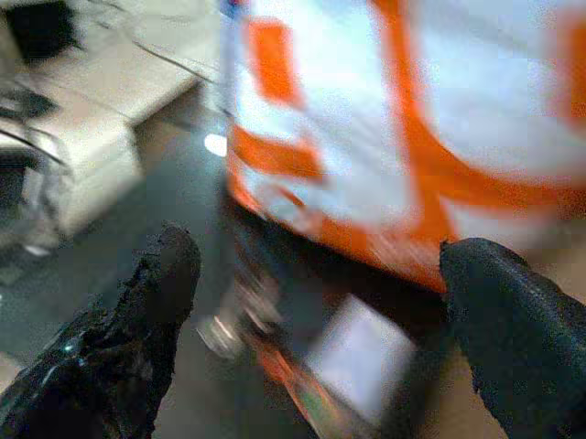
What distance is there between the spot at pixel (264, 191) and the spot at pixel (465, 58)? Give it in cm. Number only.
20.8
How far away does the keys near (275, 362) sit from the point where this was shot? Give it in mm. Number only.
295
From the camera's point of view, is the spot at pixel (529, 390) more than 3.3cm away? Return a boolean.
True
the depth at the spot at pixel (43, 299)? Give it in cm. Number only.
32.9
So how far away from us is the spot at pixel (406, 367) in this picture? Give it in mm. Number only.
301
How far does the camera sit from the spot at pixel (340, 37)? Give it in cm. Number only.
24.2
